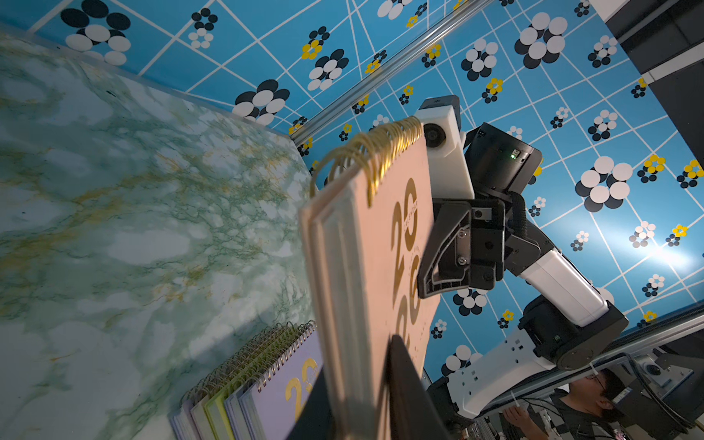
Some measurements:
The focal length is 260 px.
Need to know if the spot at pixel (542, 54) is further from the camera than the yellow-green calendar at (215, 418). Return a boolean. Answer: True
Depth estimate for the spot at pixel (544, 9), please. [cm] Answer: Approximately 70.3 cm.
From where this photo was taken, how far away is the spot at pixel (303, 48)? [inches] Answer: 23.1 in, roughly.
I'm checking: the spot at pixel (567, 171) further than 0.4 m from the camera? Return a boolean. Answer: True
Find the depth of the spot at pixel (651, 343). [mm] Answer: Its depth is about 710 mm.
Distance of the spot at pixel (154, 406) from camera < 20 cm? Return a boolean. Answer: False
